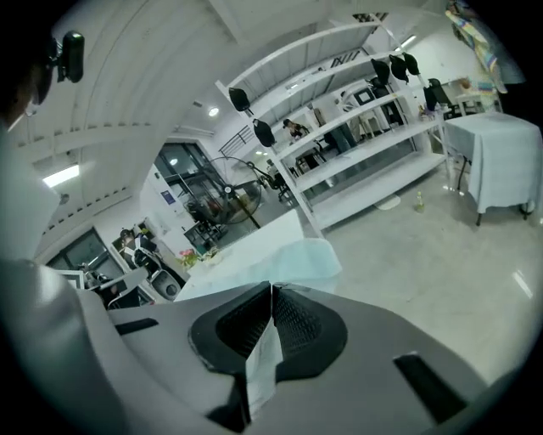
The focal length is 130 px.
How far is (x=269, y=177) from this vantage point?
8.654 ft

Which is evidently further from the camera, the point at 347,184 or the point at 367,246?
the point at 347,184

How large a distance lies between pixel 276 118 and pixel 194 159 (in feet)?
18.715

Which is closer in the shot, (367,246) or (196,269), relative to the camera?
(196,269)

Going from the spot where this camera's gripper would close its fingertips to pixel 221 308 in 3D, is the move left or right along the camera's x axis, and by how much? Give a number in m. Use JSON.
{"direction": "left", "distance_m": 0.023}

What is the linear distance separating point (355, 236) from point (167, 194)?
4.496m

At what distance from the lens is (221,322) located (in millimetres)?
57

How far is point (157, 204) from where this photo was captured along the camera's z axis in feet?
8.968

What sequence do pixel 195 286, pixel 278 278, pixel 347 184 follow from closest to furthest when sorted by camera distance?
pixel 278 278 → pixel 195 286 → pixel 347 184

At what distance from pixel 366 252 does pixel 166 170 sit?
574.9 centimetres

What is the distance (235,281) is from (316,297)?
35.8cm

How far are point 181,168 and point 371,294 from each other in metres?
6.219

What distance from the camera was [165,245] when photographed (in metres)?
2.276

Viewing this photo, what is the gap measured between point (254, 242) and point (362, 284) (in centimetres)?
85.5

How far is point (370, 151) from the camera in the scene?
3.055ft

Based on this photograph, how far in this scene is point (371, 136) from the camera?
2841 millimetres

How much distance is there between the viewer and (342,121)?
867 millimetres

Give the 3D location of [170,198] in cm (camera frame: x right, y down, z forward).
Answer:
(-300.8, -64.2, 316.4)

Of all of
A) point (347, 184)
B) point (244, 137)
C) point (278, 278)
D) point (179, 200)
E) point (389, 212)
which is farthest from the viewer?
point (244, 137)

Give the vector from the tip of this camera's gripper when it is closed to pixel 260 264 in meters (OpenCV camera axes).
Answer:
(-0.030, 0.081, 0.266)

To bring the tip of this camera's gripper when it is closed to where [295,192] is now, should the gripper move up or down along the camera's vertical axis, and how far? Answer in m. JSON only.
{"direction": "up", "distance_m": 0.322}

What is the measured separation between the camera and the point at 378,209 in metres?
1.184

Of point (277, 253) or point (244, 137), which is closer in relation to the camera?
point (277, 253)

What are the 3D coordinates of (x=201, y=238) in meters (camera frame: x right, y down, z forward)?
(-2.131, 0.546, 3.556)

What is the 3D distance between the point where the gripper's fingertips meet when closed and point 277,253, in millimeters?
255

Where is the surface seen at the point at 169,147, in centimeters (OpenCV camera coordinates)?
(-431.9, -305.1, 408.4)

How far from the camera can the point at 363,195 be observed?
4.105ft
